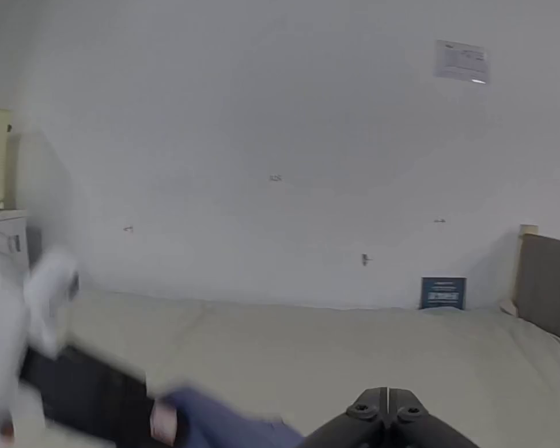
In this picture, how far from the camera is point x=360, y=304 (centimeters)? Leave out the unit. 117.0
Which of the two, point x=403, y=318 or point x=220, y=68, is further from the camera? point x=220, y=68
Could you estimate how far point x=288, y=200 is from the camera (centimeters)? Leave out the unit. 119.7
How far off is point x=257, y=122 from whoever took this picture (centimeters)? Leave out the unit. 120.4
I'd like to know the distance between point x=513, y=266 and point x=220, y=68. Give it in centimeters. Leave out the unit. 139.2
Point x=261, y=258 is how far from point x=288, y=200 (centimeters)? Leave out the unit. 23.4
